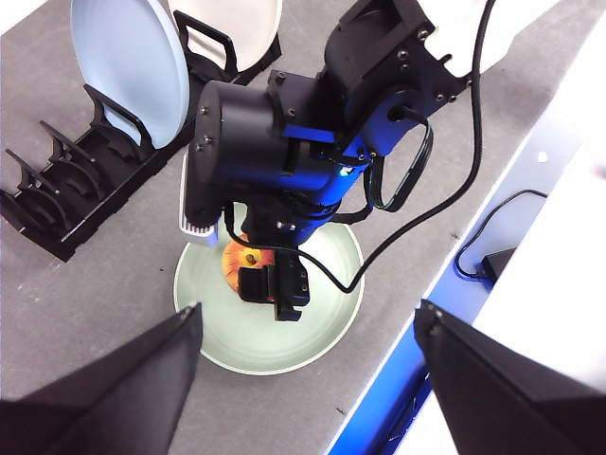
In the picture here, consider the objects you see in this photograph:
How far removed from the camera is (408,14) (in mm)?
209

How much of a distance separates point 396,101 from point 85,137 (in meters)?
0.480

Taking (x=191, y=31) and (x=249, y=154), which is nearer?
(x=249, y=154)

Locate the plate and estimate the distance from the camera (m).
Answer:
(327, 314), 0.442 m

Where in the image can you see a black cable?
(482, 226)

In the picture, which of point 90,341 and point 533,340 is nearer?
point 533,340

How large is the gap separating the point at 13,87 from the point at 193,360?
2.367ft

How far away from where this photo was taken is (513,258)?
45.4cm

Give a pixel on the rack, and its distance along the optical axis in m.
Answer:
[65,204], 0.517 m

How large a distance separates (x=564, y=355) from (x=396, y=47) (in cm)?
34.8

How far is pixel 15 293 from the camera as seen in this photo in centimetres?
49.6

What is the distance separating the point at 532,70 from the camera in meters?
0.566

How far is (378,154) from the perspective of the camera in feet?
0.863

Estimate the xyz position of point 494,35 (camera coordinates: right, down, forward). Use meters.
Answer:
(0.095, -0.099, 0.221)

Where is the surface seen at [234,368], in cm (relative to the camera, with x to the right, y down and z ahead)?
(-7.2, 13.4, 41.2)

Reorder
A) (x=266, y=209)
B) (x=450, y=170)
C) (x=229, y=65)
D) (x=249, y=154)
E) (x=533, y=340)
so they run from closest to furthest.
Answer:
(x=249, y=154), (x=266, y=209), (x=533, y=340), (x=450, y=170), (x=229, y=65)

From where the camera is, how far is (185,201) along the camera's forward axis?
0.303 meters

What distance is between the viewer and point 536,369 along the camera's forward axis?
0.289 ft

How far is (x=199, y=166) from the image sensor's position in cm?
26.4

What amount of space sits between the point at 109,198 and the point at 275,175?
0.341 metres
